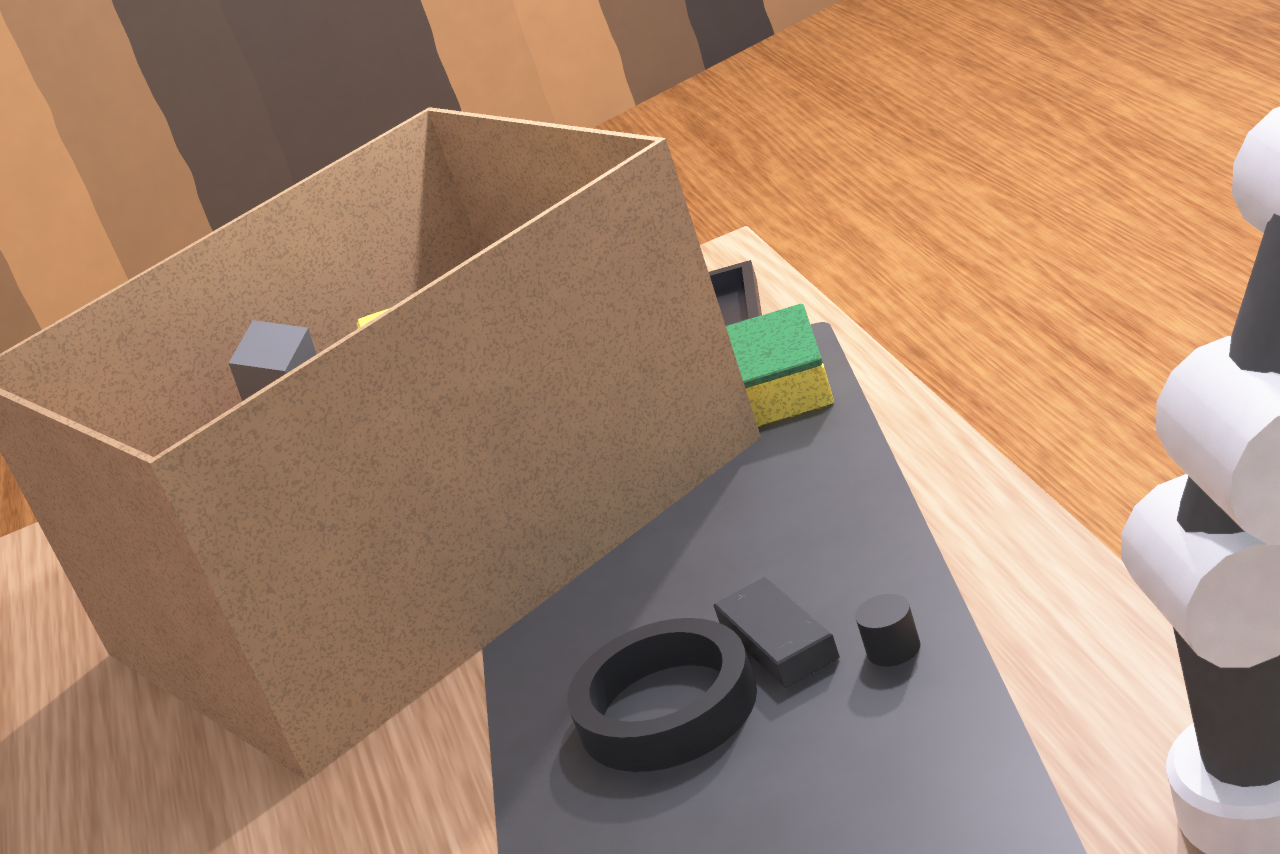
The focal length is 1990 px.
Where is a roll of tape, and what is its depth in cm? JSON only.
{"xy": [677, 727], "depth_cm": 104.1}
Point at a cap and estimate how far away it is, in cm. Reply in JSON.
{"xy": [888, 630], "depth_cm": 105.7}
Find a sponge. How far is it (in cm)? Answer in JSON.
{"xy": [780, 364], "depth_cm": 132.1}
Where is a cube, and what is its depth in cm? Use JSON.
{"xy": [268, 355], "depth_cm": 128.5}
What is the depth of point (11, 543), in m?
1.53
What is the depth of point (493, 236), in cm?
143.5
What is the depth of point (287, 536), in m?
1.10
